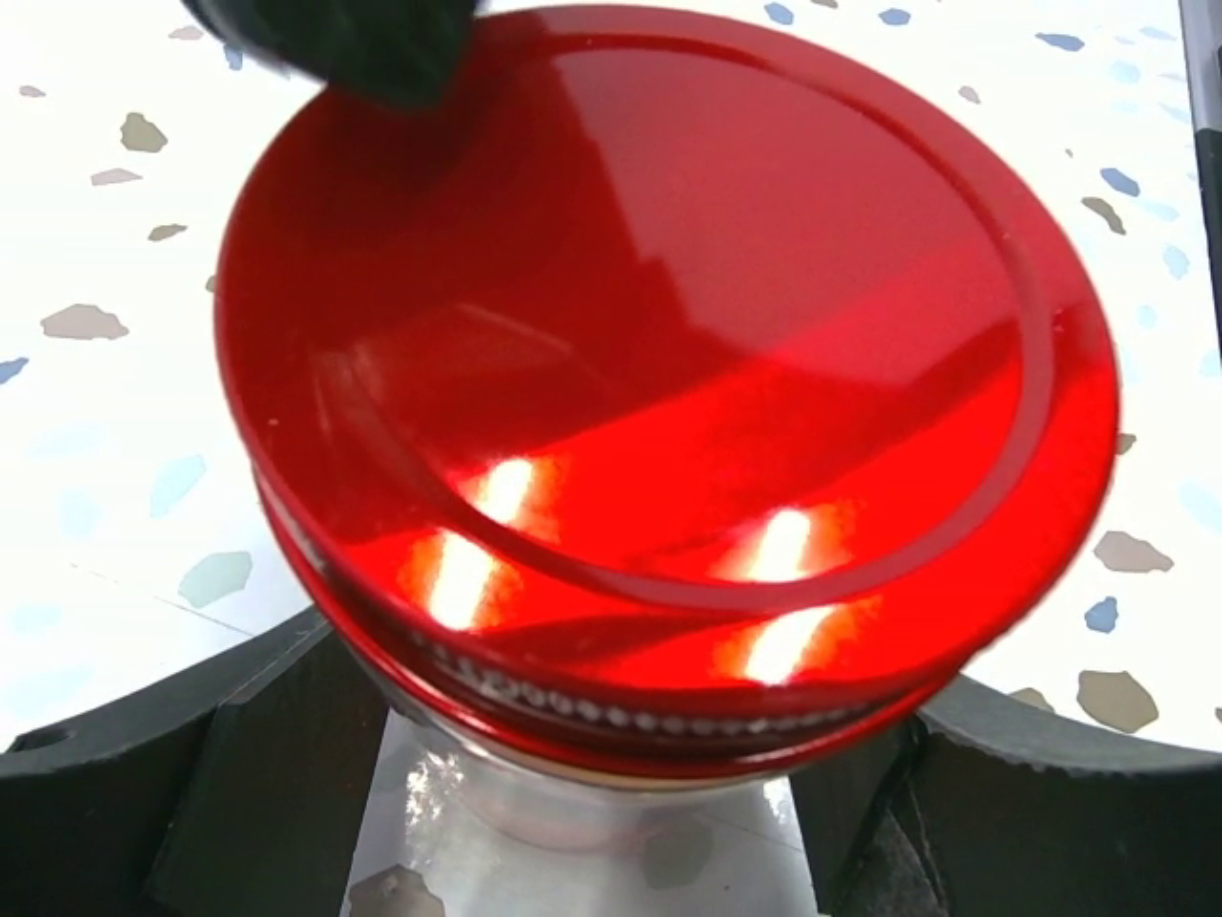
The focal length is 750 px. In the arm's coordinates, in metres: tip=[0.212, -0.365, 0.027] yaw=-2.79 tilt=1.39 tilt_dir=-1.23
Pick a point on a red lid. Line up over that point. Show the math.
Red lid: at (673, 381)
Where the gripper would land: (582, 587)
Gap right in the picture ≈ 0.004 m
Gap up in the picture ≈ -0.022 m (measured in the arm's xy plane; from this camera angle, the point appears above the landing spot)
Picture right, in the arm's axes = (cos(yaw), sin(yaw)) = (cos(-2.79), sin(-2.79)) = (-0.939, -0.344)
Picture up, in the arm's axes = (-sin(yaw), cos(yaw)) = (0.344, -0.939)
Move = gap right · picture right + gap up · picture up = 0.004 · (-0.939, -0.344) + (-0.022) · (0.344, -0.939) = (-0.011, 0.019) m
Goal = tip + move = (0.212, -0.365) + (-0.011, 0.019) = (0.201, -0.346) m
Length of the move = √((-0.011)² + 0.019²) = 0.022 m
Lined up already (within 0.02 m)? 0.022 ≥ 0.02, so no
